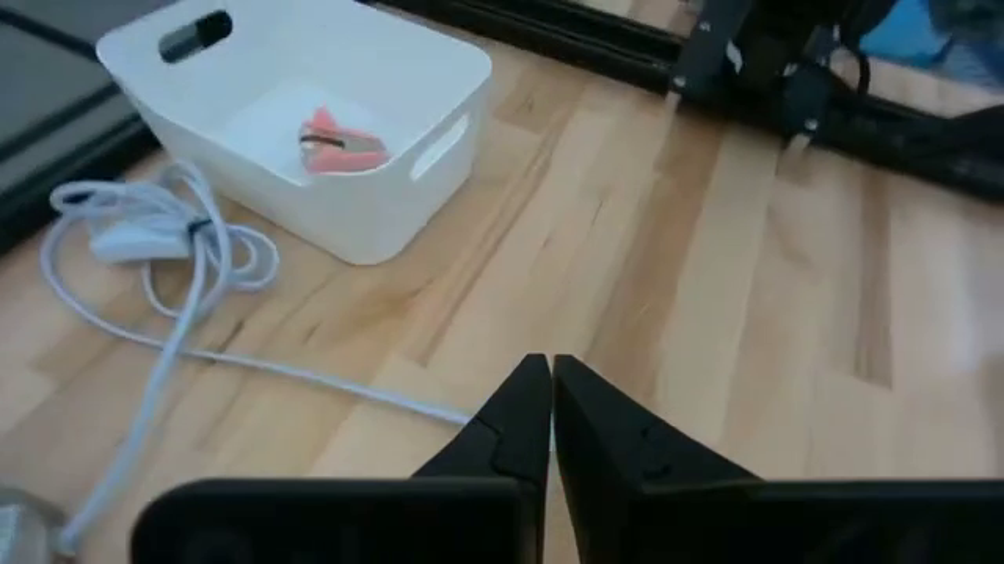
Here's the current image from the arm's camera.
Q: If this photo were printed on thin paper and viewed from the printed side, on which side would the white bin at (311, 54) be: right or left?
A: left
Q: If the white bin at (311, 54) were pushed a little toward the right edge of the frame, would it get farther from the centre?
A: no
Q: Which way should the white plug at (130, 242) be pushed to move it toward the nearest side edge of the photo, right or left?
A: left
